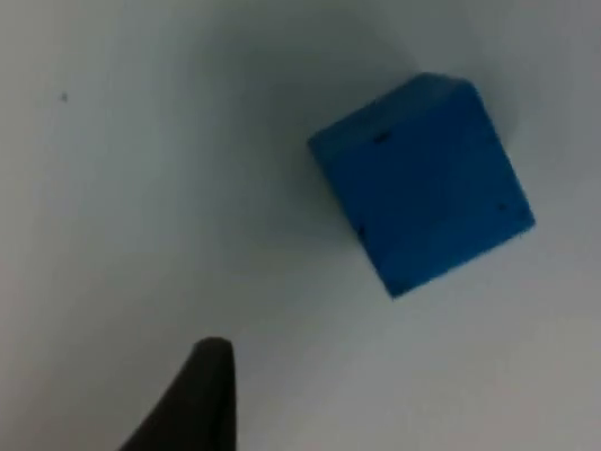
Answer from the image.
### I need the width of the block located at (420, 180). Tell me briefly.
I'd say 4.9 cm.

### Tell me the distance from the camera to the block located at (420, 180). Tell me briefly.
I'd estimate 20.1 cm.

